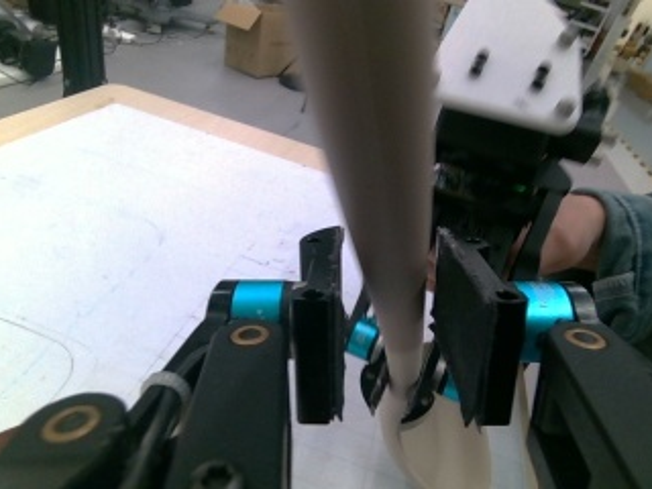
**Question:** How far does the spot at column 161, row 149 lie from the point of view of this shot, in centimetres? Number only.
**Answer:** 49.7

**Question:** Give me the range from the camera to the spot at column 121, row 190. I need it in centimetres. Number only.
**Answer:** 41.7

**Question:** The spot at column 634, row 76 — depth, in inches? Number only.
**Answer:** 181.2

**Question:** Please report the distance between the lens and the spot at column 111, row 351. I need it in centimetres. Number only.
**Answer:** 28.0

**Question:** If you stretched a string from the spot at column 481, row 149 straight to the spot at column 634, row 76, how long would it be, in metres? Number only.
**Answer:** 5.814

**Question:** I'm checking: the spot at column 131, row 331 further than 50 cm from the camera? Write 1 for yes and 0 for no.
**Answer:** 0

